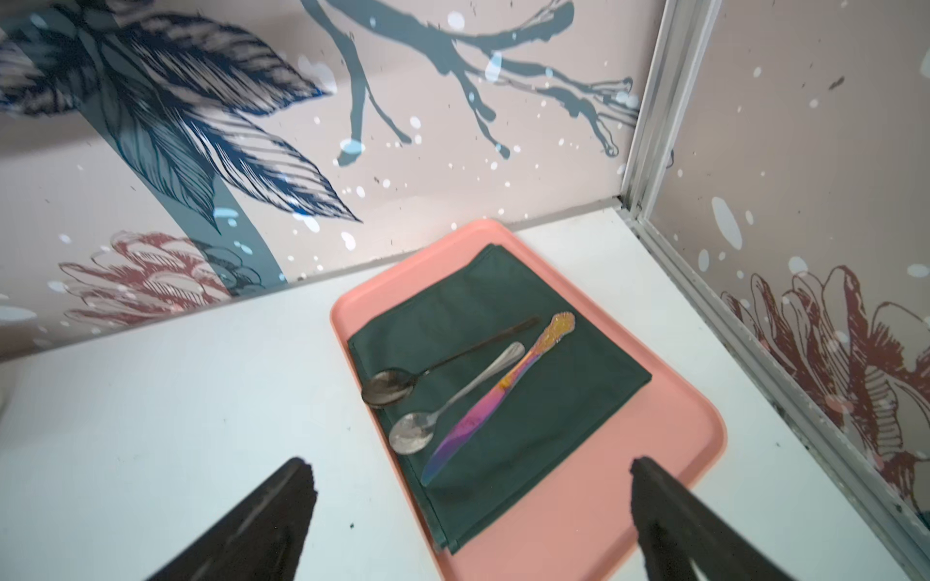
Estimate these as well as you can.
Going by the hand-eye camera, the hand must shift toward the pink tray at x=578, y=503 down.
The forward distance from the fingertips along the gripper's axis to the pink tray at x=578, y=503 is 4.3 inches.
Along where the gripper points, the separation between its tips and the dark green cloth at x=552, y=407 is 6.9 inches.
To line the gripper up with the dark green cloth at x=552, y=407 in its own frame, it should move 3.2 inches to the right and 6.0 inches down.
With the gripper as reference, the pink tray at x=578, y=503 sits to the right.
